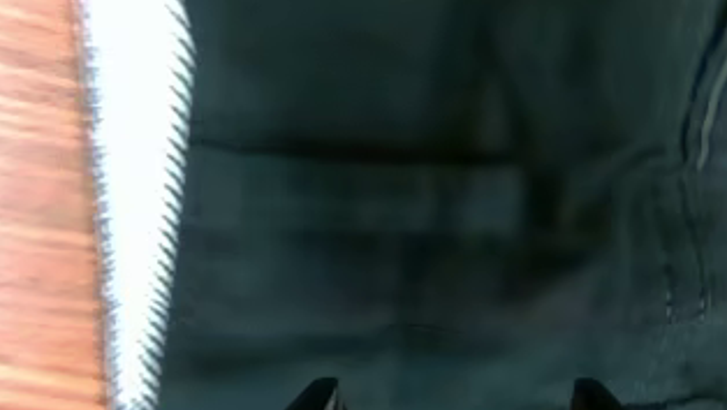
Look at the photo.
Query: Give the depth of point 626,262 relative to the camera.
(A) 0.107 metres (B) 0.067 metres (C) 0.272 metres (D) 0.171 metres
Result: D
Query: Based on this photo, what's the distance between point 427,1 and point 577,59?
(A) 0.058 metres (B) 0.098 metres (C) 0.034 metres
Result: C
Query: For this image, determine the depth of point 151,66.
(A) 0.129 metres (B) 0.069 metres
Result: A
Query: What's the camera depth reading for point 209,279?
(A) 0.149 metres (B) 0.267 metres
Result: A
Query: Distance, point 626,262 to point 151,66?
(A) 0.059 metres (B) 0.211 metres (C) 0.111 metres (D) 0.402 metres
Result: C
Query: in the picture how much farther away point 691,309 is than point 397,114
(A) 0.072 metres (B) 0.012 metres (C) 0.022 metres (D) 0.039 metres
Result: D
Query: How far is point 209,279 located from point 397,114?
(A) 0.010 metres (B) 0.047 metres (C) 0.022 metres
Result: B
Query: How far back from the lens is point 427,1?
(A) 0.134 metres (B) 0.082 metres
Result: A
